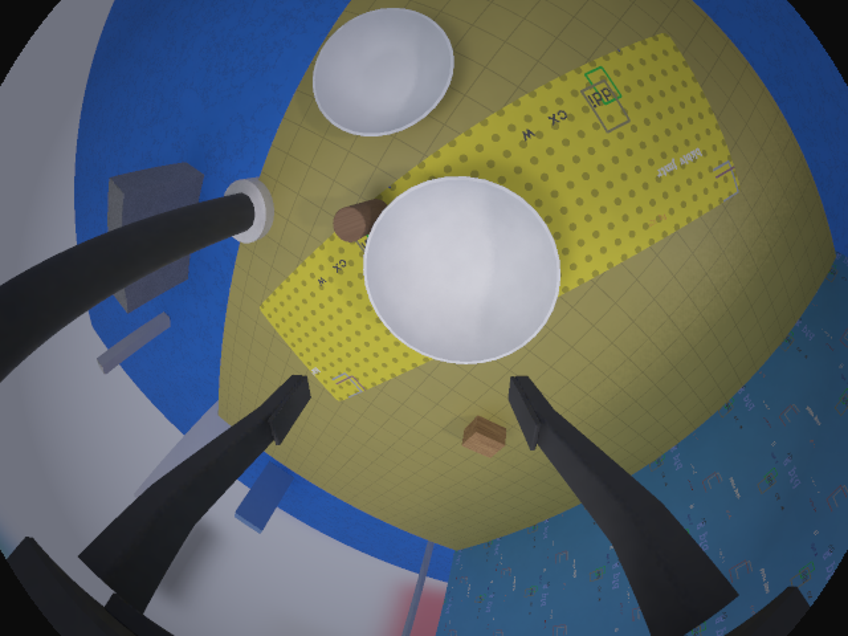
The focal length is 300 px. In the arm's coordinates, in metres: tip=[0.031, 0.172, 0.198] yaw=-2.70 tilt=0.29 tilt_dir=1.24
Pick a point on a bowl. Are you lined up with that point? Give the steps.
Bowl: at (461, 269)
Going straight down, the gripper lands at: (461, 254)
Gap right in the image: about 0.001 m
Gap up in the image: about -0.018 m
Image right, in the arm's axes = (cos(yaw), sin(yaw)) = (cos(-2.70), sin(-2.70)) = (-0.904, -0.427)
Image up, in the arm's axes = (-sin(yaw), cos(yaw)) = (0.427, -0.904)
Move = gap right * image right + gap up * image up = 0.001 * (-0.904, -0.427) + (-0.018) * (0.427, -0.904) = (-0.009, 0.016) m
Goal = tip + move = (0.031, 0.172) + (-0.009, 0.016) = (0.022, 0.188) m
Distance to move = sqrt((-0.009)^2 + 0.016^2) = 0.018 m
Lined up (within 0.02 m)? 0.018 < 0.02, so yes
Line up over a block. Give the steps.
Block: at (484, 436)
Going straight down, the gripper lands at: (461, 254)
Gap right in the image: about 0.049 m
Gap up in the image: about -0.249 m
Image right, in the arm's axes = (cos(yaw), sin(yaw)) = (cos(-2.70), sin(-2.70)) = (-0.904, -0.427)
Image up, in the arm's axes = (-sin(yaw), cos(yaw)) = (0.427, -0.904)
Move = gap right * image right + gap up * image up = 0.049 * (-0.904, -0.427) + (-0.249) * (0.427, -0.904) = (-0.151, 0.204) m
Goal = tip + move = (0.031, 0.172) + (-0.151, 0.204) = (-0.120, 0.376) m
Distance to move = sqrt((-0.151)^2 + 0.204^2) = 0.254 m
Lined up before moving (within 0.02 m)? 0.254 >= 0.02, so no
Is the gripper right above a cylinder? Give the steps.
Cylinder: at (357, 219)
Going straight down, the gripper lands at: (461, 254)
Gap right in the image: about -0.088 m
Gap up in the image: about 0.048 m
Image right, in the arm's axes = (cos(yaw), sin(yaw)) = (cos(-2.70), sin(-2.70)) = (-0.904, -0.427)
Image up, in the arm's axes = (-sin(yaw), cos(yaw)) = (0.427, -0.904)
Move = gap right * image right + gap up * image up = -0.088 * (-0.904, -0.427) + 0.048 * (0.427, -0.904) = (0.100, -0.006) m
Goal = tip + move = (0.031, 0.172) + (0.100, -0.006) = (0.131, 0.166) m
Distance to move = sqrt(0.100^2 + (-0.006)^2) = 0.100 m
Lined up (within 0.02 m)? 0.100 >= 0.02, so no
